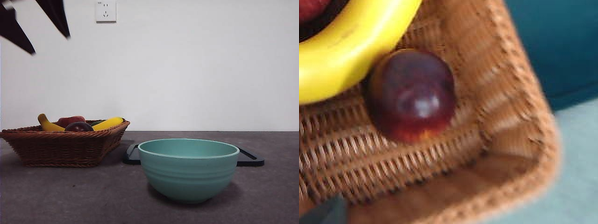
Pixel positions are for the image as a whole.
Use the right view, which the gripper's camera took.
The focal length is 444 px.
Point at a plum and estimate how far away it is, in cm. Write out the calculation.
Location: (411, 96)
Endpoints: (368, 110), (453, 79)
Size in the image = sqrt((453 - 368)^2 + (110 - 79)^2) = 90 px
True size ≈ 5.9 cm
Distance from the camera = focal length * true size / size in the image = 444 * 5.9 / 90 = 29.1 cm
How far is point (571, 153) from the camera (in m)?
0.360
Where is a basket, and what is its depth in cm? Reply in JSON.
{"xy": [496, 148], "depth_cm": 32.5}
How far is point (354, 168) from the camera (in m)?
0.309
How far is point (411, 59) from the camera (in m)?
0.280
